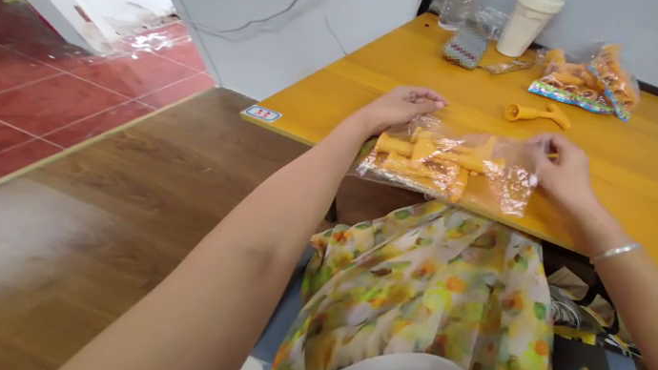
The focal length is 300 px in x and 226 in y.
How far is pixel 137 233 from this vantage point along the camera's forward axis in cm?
114.0

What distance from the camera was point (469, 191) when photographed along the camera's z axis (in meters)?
0.354

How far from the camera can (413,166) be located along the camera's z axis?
342 millimetres

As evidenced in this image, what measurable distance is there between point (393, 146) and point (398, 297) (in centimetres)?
28.8

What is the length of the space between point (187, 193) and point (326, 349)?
0.964 m

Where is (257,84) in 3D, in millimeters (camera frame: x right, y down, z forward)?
(-294, -579, 1452)

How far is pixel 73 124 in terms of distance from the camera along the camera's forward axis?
63.05 inches

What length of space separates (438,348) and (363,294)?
0.473 feet

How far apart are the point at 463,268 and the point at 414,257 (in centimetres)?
9.6

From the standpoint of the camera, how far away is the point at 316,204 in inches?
11.87

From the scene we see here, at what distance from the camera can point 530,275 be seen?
1.372 feet

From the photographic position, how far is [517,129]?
42.6 centimetres

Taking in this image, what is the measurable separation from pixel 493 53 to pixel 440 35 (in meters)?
0.127

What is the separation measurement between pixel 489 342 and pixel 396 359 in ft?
0.406

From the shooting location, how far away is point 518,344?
37.0cm

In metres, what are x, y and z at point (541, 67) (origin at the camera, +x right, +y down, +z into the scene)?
(0.428, -0.324, 0.519)

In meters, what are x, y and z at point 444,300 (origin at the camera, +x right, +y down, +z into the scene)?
(0.145, 0.198, 0.368)

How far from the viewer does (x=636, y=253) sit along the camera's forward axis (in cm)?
22.6
